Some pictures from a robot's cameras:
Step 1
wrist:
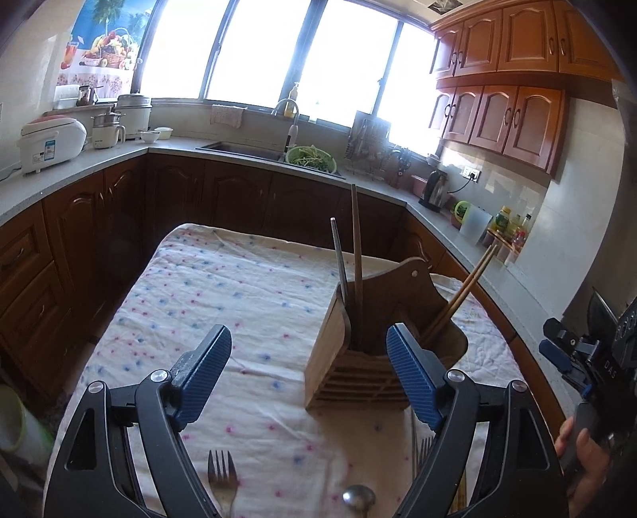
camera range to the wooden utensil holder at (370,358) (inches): 7.8
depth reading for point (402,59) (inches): 52.7
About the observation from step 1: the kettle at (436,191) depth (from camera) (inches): 48.4
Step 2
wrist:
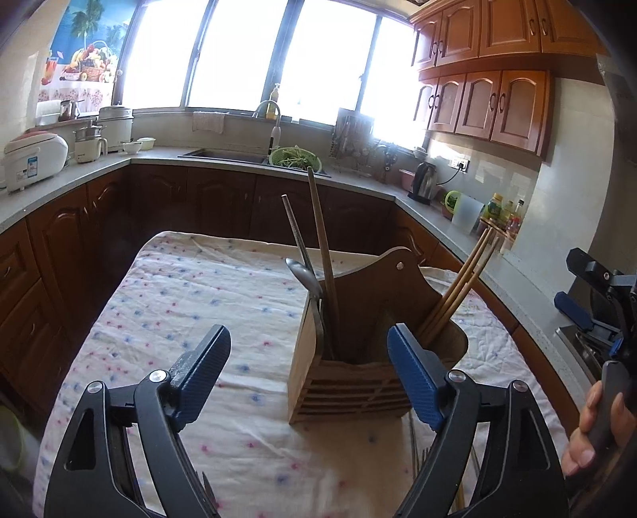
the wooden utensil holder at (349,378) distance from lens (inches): 6.9
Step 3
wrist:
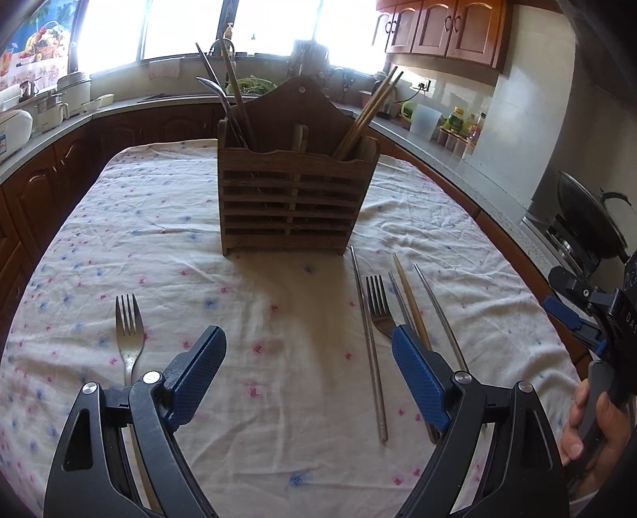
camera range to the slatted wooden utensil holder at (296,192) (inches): 8.7
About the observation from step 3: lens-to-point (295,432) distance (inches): 5.5
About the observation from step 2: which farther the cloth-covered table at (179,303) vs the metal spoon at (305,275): cloth-covered table
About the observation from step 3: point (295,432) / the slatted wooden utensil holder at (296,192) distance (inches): 7.8
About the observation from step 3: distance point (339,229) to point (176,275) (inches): 6.9
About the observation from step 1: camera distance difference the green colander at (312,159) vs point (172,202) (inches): 6.9
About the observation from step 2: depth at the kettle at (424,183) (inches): 48.0
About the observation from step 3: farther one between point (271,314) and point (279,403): point (271,314)
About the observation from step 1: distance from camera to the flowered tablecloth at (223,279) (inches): 15.9
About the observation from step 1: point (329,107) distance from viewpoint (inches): 61.2
